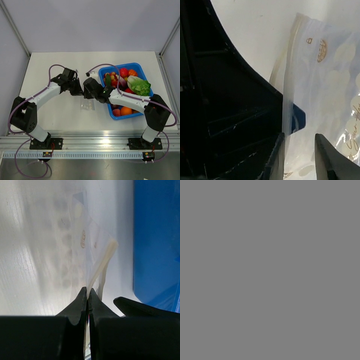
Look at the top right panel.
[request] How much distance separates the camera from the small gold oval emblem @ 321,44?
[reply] ~260 mm
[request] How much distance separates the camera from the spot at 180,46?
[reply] ~88 mm
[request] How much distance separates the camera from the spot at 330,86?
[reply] ~252 mm
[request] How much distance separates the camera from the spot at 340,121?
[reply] ~247 mm
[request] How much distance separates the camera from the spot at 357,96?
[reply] ~240 mm
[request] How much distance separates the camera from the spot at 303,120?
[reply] ~163 mm
